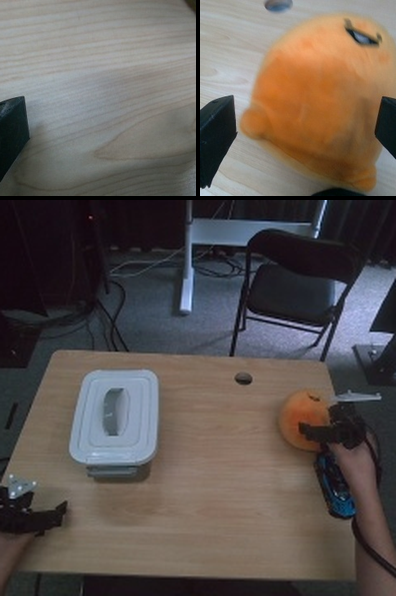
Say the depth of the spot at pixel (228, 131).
3.4 inches.
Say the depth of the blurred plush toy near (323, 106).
5.5 inches.
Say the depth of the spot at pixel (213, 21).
11.6 inches.
